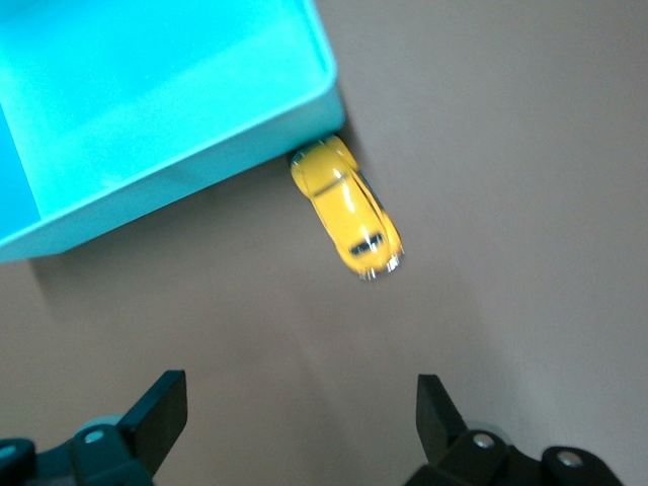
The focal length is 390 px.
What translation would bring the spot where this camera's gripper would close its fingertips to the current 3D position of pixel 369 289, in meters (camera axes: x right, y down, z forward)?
(0.044, -0.029, 0.151)

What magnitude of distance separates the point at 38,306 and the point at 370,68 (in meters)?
0.377

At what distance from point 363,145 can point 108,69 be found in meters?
0.244

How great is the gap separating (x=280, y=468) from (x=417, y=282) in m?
0.200

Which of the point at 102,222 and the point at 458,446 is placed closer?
the point at 458,446

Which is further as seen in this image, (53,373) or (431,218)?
(53,373)

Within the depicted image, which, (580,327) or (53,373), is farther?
(53,373)

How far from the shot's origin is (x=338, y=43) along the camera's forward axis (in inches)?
12.25

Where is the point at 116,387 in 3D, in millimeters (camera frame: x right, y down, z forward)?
(-197, 131, 365)

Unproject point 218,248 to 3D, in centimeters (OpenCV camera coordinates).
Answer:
(-9.4, 0.1, 33.9)

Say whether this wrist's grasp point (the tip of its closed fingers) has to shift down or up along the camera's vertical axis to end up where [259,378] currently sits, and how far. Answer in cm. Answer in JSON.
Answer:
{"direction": "down", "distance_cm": 5.0}

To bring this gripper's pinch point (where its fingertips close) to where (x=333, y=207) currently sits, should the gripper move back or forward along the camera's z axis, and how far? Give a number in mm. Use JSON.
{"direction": "forward", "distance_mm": 131}

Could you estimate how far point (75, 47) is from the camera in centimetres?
35.7

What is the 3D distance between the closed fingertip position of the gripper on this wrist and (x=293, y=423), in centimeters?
19.2

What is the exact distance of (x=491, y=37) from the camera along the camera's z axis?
0.290m

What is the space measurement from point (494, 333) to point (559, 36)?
0.222 m

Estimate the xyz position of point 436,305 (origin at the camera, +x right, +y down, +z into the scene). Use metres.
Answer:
(0.086, 0.045, 0.306)

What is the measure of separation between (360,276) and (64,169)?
294mm

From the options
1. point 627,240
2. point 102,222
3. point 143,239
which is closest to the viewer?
point 627,240

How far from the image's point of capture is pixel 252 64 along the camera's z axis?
0.326 meters

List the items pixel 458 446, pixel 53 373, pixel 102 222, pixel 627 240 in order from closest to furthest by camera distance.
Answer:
pixel 458 446, pixel 627 240, pixel 102 222, pixel 53 373

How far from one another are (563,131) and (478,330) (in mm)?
160

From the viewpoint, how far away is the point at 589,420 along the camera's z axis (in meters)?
0.289

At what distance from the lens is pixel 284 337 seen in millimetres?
331

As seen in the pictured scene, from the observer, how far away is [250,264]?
0.334m

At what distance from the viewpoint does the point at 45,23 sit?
1.187 feet

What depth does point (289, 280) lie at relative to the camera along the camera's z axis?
0.328m
